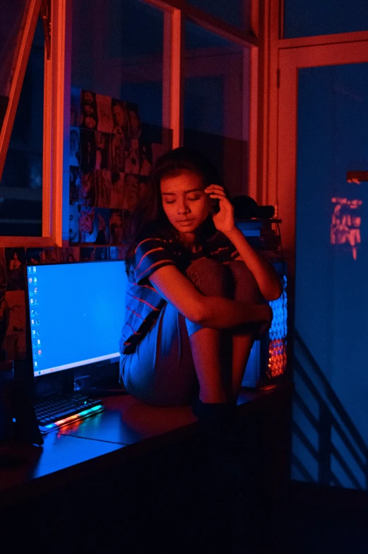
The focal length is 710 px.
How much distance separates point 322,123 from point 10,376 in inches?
86.1

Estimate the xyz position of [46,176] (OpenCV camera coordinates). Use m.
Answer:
(-0.45, -0.33, 2.32)

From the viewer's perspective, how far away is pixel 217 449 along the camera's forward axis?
205 cm

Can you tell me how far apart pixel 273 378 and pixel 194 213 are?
2.55 feet

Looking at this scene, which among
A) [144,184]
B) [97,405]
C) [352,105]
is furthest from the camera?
[352,105]

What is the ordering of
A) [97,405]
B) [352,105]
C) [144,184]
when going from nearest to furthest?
1. [97,405]
2. [144,184]
3. [352,105]

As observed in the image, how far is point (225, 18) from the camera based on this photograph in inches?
131

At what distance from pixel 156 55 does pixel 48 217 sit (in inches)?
38.8

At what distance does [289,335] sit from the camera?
336cm

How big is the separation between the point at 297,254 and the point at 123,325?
130 cm

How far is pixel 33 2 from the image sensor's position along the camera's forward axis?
7.12ft

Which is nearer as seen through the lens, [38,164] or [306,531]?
[38,164]

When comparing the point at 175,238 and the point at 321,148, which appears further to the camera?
the point at 321,148

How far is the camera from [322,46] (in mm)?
3320

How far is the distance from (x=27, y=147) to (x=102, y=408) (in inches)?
33.5

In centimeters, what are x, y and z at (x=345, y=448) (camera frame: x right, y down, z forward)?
(75, 79, 331)

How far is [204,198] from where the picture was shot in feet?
7.67

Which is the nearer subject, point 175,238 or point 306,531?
point 175,238

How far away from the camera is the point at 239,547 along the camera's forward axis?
7.22 ft

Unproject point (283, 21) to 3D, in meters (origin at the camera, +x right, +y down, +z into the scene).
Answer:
(0.49, -1.25, 3.49)

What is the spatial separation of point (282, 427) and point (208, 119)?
145cm

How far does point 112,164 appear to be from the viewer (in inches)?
102

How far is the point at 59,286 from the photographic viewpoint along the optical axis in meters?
2.10
